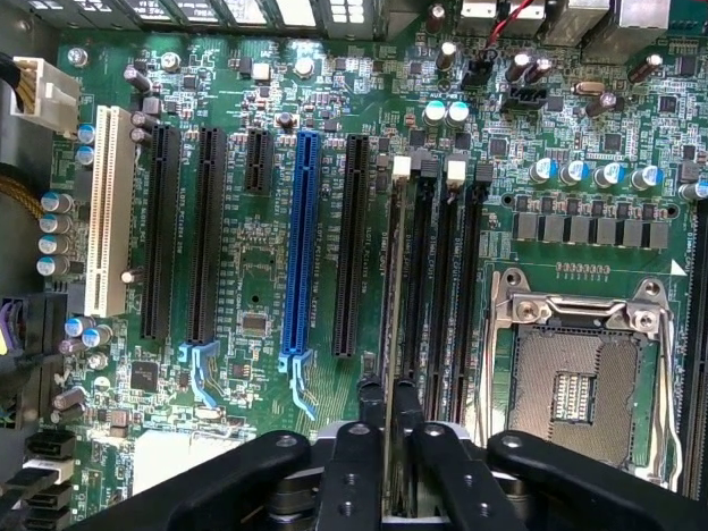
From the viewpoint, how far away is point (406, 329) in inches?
7.31

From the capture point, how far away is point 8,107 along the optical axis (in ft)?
0.593

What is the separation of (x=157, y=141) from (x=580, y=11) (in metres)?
0.169

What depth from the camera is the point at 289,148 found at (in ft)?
0.626

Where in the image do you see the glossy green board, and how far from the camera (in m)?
(262, 277), 0.192 m

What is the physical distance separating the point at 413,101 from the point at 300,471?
0.151m

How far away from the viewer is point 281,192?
0.191 metres

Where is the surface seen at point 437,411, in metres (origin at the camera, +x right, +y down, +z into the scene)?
(0.034, 0.060, 0.184)

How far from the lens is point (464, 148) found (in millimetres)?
186

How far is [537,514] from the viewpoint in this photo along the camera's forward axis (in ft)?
0.310

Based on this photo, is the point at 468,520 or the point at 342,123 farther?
the point at 342,123

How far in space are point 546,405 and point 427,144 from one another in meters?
0.119

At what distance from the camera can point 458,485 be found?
0.083 meters

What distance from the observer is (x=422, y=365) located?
0.186 metres

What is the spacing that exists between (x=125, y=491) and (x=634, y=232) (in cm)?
24.3

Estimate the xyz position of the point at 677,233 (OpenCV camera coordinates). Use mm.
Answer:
(133, -13, 182)

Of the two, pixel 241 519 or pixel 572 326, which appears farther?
pixel 572 326
